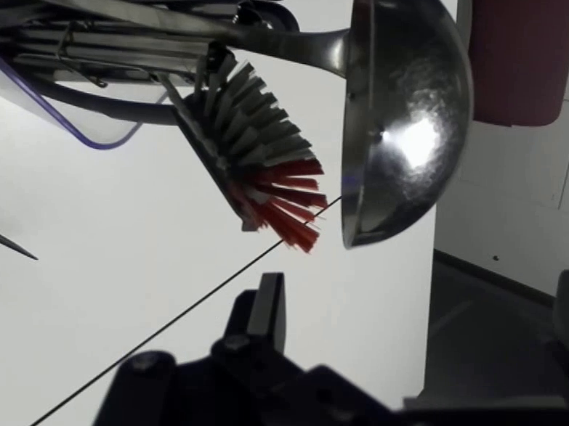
| the spot at x=297, y=221 distance from lens (millimetres) | 205 |
| camera depth of the spot at x=338, y=183 (millimetres) | 653 |
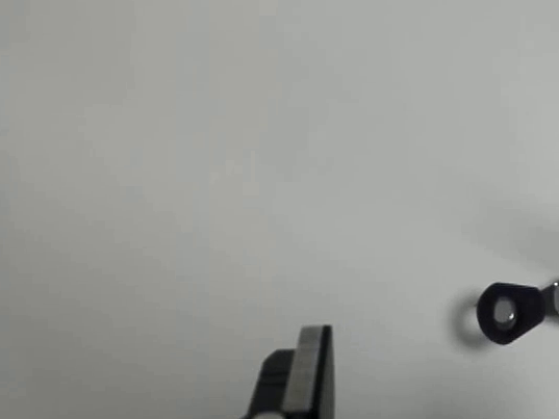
| the spot at x=350, y=90 distance from lens (millimetres) | 323 |
| camera depth of the spot at x=161, y=228 (millimetres) | 350 |
